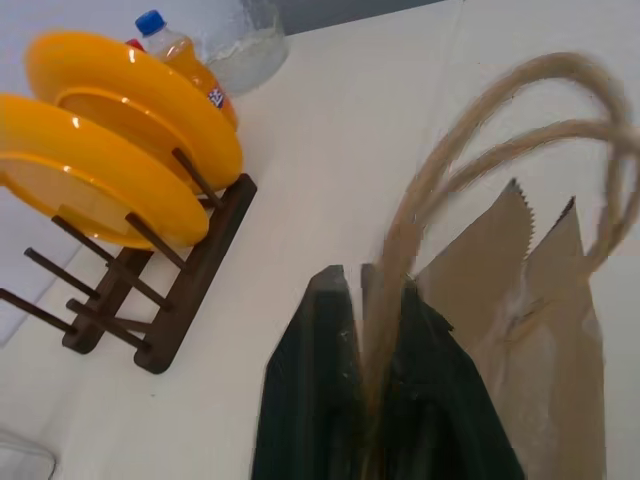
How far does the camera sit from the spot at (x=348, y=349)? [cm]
About 6cm.
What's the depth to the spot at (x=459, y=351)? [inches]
About 3in.
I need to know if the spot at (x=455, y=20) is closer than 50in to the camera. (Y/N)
Y.
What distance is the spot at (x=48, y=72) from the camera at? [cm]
About 30cm.
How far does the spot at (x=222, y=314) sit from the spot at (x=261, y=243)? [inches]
About 3in.
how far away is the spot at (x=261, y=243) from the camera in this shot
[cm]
About 36cm.
